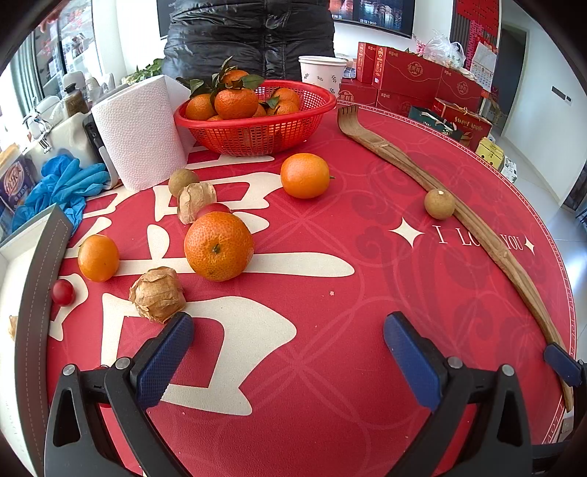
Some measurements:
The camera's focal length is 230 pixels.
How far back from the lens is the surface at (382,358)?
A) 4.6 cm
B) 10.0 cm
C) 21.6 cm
B) 10.0 cm
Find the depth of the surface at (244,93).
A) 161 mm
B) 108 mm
A) 161 mm
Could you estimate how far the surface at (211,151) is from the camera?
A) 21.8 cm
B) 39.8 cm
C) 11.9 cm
A) 21.8 cm
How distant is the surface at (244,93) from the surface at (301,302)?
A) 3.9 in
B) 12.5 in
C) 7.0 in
C) 7.0 in
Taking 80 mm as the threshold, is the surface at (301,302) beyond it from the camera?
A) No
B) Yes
B) Yes
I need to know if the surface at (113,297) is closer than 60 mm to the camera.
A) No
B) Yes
A) No
